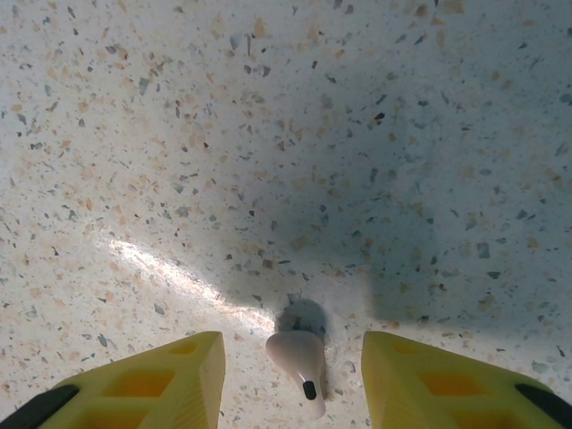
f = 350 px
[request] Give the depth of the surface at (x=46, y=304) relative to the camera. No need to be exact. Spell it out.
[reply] one hundred nineteen millimetres
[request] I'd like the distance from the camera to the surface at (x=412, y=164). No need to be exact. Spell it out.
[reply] eighty-nine millimetres
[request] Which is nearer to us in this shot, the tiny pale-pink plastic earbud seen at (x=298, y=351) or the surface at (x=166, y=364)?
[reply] the surface at (x=166, y=364)
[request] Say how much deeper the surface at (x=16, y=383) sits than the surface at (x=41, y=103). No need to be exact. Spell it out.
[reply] thirty-three millimetres
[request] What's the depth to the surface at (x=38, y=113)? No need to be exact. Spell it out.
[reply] one hundred millimetres
